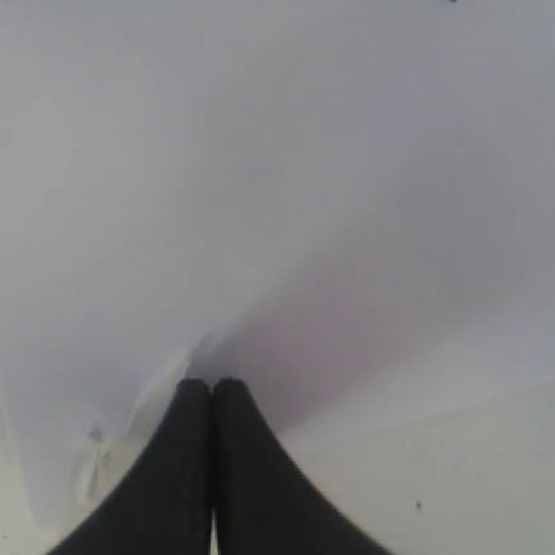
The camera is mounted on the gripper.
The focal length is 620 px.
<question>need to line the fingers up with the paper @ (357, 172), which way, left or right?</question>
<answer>right</answer>
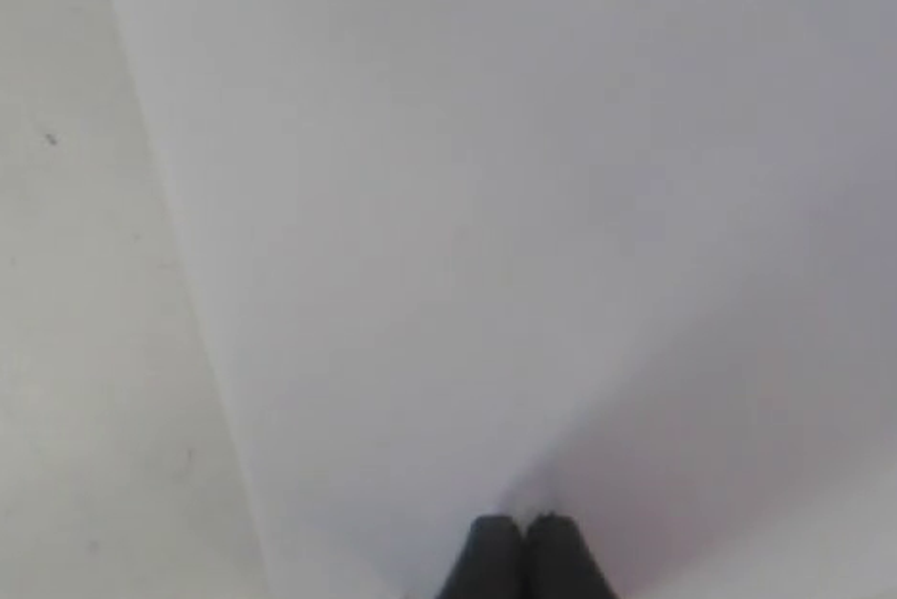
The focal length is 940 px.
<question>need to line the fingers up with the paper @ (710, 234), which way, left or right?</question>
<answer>right</answer>
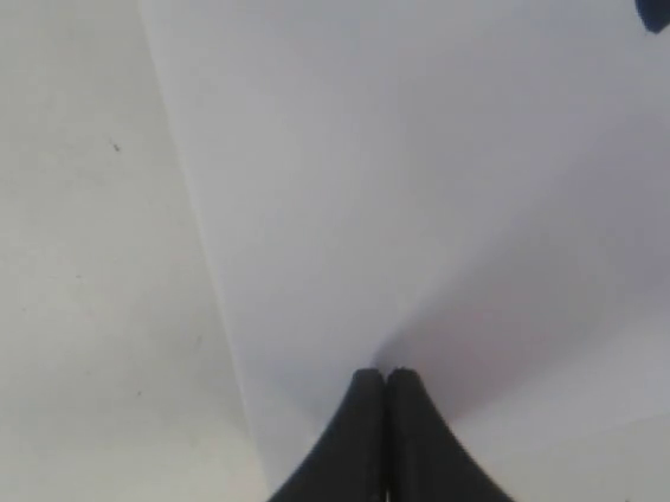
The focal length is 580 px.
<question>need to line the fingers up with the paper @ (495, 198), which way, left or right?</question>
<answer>right</answer>
